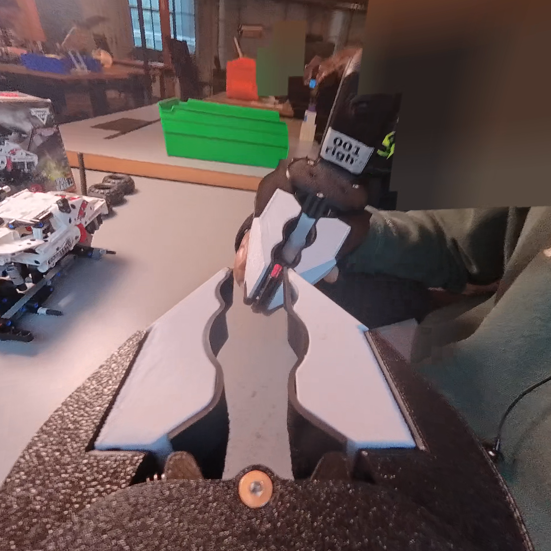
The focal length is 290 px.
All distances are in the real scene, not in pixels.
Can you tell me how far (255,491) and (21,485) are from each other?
45 millimetres

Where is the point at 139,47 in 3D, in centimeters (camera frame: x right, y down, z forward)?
(-190.8, -313.9, 434.4)

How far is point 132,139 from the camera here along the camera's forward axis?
0.799m

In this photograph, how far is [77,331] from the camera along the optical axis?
0.273 m

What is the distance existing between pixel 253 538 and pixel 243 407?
0.659ft

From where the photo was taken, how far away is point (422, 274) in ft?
1.269

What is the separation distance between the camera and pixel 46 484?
0.051m

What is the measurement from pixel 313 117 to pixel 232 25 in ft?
18.711

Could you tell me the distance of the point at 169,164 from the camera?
2.157 ft

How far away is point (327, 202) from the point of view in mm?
241

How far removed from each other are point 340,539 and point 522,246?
11.33 inches

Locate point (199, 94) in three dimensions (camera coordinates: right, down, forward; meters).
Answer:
(-0.787, -1.809, 3.145)

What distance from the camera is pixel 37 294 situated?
28.6 cm

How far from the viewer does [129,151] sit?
2.306ft

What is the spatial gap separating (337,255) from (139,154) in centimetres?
66.1

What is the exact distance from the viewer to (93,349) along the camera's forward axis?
0.258 meters

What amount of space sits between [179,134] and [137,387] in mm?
722

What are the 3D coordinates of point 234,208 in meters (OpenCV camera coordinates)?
(-0.083, -0.126, 0.585)
